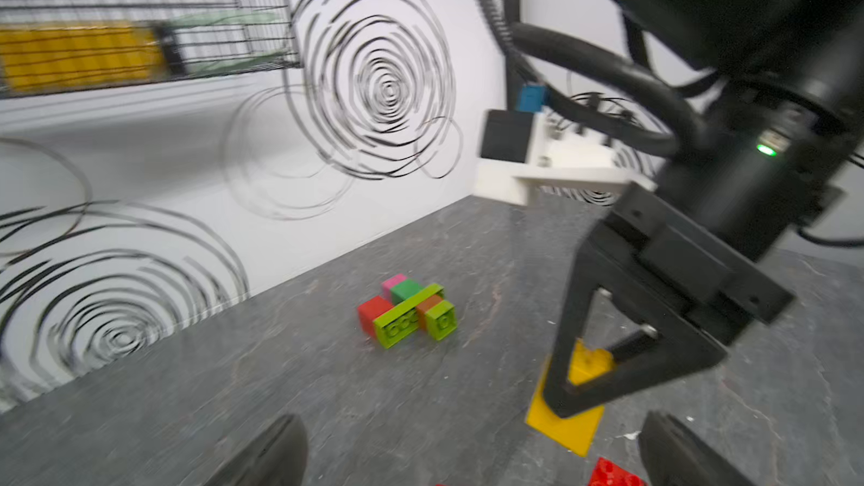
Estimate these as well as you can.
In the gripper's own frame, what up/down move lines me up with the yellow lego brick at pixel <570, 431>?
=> down 8 cm
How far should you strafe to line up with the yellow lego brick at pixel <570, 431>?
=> right 5 cm
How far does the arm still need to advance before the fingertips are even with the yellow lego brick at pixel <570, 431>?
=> 6 cm
